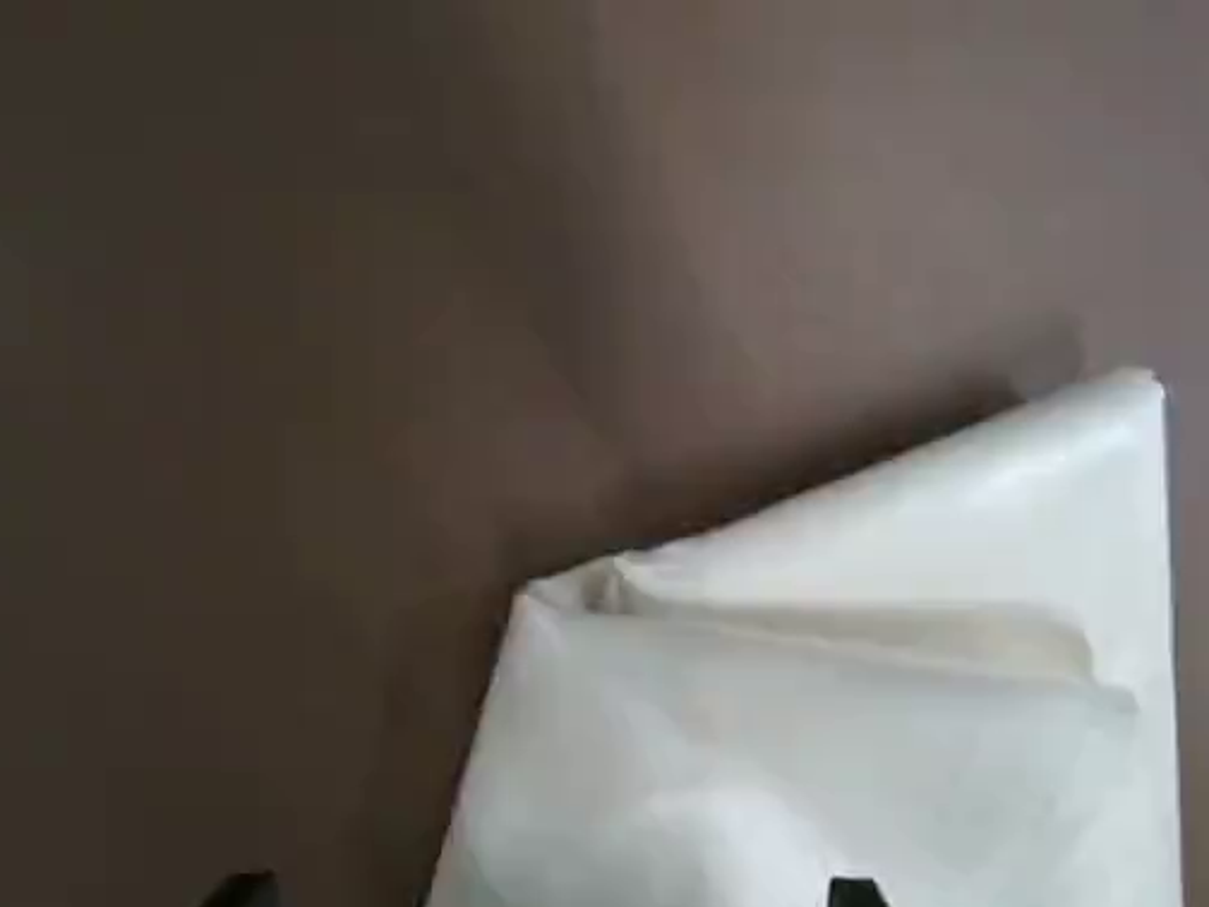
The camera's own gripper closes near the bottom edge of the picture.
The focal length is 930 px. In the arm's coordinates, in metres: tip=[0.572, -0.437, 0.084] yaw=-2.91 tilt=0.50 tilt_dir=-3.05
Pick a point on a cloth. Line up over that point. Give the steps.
Cloth: at (900, 677)
Spot straight below the gripper: (418, 739)
Offset right in the picture ~ 0.127 m
Offset up in the picture ~ 0.005 m
Picture right, in the arm's axes = (cos(yaw), sin(yaw)) = (cos(-2.91), sin(-2.91)) = (-0.973, -0.230)
Picture up, in the arm's axes = (-sin(yaw), cos(yaw)) = (0.230, -0.973)
Move = offset right * picture right + offset up * picture up = 0.127 * (-0.973, -0.230) + 0.005 * (0.230, -0.973) = (-0.122, -0.034) m
Goal = tip + move = (0.572, -0.437) + (-0.122, -0.034) = (0.450, -0.471) m
Length of the move = sqrt((-0.122)**2 + (-0.034)**2) = 0.127 m
Lined up to begin with (within 0.02 m)? 0.127 >= 0.02, so no
